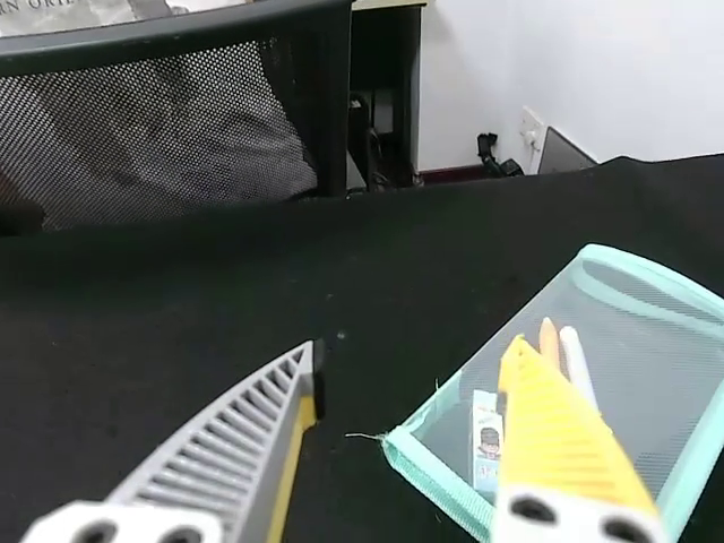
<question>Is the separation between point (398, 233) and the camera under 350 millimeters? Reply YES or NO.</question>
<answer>NO</answer>
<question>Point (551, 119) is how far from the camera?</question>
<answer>approximately 1611 millimeters</answer>
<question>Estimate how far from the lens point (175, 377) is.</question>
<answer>approximately 335 millimeters</answer>
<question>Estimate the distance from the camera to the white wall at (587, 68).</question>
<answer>approximately 1367 millimeters</answer>
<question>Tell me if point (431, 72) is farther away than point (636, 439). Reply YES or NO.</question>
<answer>YES</answer>
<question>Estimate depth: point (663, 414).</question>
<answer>approximately 294 millimeters</answer>
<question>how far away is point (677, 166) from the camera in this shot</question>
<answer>approximately 507 millimeters</answer>
